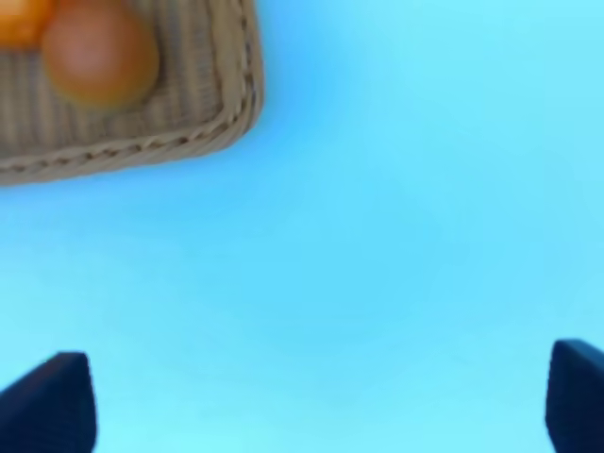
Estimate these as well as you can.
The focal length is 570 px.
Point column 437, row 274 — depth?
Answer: 37.9 centimeters
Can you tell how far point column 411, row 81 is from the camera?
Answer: 40.0 centimeters
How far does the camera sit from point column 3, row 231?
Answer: 39.2 centimeters
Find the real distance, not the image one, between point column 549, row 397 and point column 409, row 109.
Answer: 30.0 centimeters
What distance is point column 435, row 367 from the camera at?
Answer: 36.8 centimeters
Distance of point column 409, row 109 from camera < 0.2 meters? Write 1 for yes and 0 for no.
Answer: 0
